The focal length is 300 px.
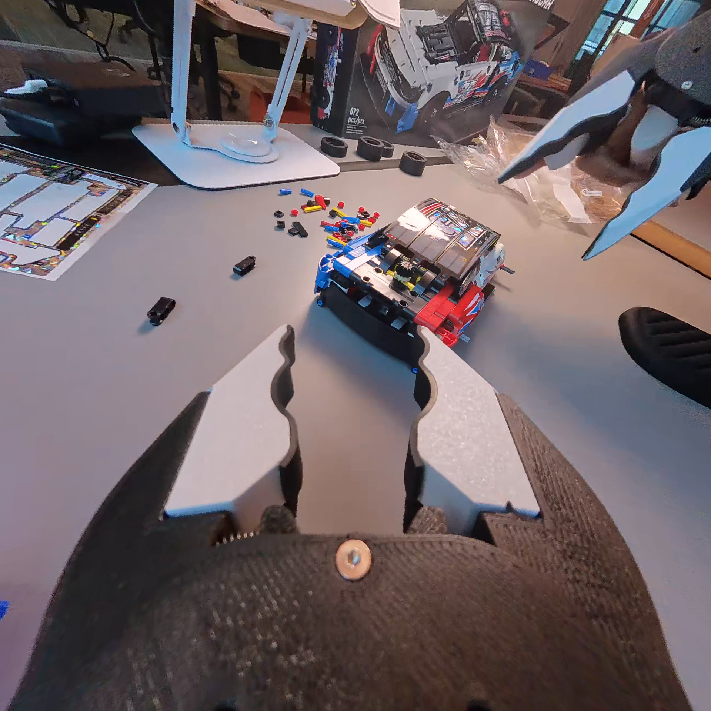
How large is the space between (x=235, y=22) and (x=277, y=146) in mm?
1314

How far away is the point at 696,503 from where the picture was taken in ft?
0.72

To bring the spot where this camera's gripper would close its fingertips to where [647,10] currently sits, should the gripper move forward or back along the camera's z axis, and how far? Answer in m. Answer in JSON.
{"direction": "forward", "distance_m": 3.670}

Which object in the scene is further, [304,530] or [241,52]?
[241,52]

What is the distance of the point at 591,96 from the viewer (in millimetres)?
234

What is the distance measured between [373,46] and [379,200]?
0.850 ft

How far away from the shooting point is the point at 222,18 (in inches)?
46.85

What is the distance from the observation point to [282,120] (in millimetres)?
1843

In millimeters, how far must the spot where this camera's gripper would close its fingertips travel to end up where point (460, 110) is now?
690

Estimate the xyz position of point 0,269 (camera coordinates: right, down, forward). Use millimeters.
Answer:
(-237, -58, 199)

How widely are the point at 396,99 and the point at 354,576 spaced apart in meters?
0.69

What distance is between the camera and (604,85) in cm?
23.0

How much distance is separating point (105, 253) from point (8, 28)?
405.5 centimetres

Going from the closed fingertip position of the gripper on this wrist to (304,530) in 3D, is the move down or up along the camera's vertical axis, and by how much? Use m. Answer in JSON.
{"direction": "down", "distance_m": 0.102}

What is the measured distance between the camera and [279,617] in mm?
44

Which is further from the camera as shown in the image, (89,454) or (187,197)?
(187,197)

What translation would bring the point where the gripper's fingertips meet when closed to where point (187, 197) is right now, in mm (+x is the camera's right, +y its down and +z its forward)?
(-172, -147, 152)

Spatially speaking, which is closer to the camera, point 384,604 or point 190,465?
point 384,604

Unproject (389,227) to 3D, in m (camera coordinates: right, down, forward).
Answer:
(0.027, -0.103, 0.240)

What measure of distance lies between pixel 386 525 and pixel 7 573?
159 millimetres

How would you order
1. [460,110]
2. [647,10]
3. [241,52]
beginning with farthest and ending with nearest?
1. [647,10]
2. [241,52]
3. [460,110]

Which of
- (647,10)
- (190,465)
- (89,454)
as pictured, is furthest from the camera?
(647,10)

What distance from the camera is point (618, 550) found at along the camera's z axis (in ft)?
0.18

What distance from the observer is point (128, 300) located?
0.689ft

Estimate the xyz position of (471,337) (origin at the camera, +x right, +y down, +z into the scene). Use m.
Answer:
(0.108, -0.017, 0.278)

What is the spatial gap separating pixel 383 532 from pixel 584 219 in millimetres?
619

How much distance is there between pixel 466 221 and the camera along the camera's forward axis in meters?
0.27
